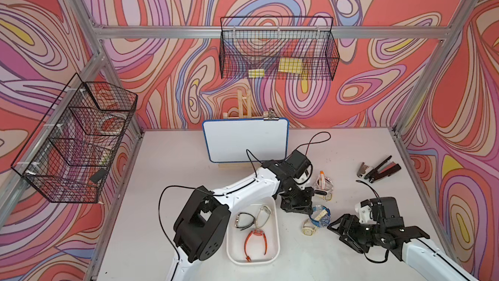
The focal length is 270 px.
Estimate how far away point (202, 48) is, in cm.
97.9
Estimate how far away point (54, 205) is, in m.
0.773
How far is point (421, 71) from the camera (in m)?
1.037
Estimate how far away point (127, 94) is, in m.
0.866
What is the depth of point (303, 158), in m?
0.746
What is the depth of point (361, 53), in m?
0.999
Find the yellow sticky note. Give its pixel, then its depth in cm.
(290, 65), 91.1 cm
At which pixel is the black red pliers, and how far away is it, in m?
(387, 167), 1.075 m
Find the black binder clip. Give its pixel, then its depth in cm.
(270, 117), 92.1 cm
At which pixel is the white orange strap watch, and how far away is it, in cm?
(322, 182), 98.7 cm
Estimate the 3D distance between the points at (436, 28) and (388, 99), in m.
0.306
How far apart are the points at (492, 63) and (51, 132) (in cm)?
120.8
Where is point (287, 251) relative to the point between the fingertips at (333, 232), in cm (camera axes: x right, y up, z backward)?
-14.1, -6.7, -2.8
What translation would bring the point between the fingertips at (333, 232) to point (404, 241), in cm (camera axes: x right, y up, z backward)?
8.0, 5.6, 26.6
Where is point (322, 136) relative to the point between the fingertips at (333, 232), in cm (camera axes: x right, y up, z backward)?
-4.2, 30.4, 2.1
